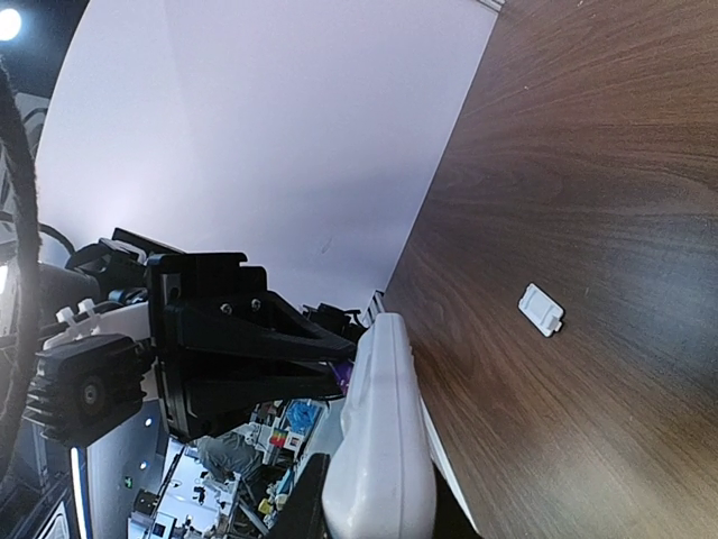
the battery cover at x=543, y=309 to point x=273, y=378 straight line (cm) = 21.7
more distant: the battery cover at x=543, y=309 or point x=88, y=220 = point x=88, y=220
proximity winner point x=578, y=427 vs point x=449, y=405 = point x=578, y=427
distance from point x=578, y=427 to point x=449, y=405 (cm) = 17.8
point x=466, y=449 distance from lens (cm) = 30.2
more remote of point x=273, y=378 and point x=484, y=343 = point x=484, y=343
